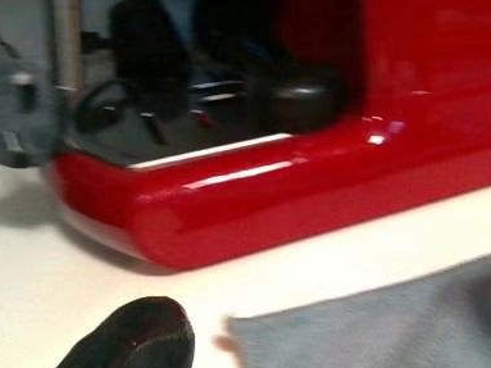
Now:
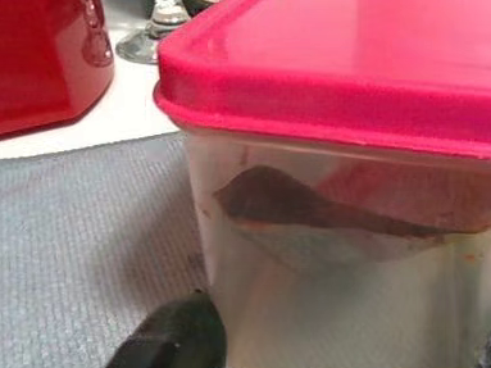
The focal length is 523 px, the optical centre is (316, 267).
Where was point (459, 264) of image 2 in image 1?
out of view
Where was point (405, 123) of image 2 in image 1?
out of view
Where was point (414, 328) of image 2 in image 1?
out of view
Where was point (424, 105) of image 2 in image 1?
out of view
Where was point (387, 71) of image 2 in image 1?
out of view
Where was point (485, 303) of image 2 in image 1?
out of view
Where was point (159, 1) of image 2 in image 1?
out of view
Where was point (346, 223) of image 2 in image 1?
out of view
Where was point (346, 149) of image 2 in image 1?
out of view
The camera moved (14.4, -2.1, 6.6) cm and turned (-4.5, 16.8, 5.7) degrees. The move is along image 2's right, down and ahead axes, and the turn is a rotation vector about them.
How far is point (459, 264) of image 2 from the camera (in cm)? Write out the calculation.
Same point in image 1: out of view, so can't triangulate
Depth ≈ 8.0 cm
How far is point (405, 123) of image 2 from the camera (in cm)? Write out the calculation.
Same point in image 1: out of view, so can't triangulate
Depth ≈ 6.4 cm
